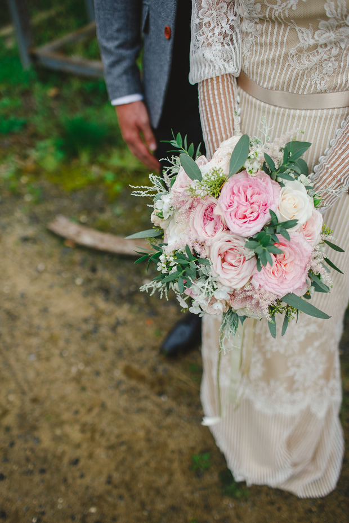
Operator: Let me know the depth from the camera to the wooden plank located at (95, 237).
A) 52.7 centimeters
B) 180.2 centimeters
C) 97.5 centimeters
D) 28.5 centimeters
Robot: B
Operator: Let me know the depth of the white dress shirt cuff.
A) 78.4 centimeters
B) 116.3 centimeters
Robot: B
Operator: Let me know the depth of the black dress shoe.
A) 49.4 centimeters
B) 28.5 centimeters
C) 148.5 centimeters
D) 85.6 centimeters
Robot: C
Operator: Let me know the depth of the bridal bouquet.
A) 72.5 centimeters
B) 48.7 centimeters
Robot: A
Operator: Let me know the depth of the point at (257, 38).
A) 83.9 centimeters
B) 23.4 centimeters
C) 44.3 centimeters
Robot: A
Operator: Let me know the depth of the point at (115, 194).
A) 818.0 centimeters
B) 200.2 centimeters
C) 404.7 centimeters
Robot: B
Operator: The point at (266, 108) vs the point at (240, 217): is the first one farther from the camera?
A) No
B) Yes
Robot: B
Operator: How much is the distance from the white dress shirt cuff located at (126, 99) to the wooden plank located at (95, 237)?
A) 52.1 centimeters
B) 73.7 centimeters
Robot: B
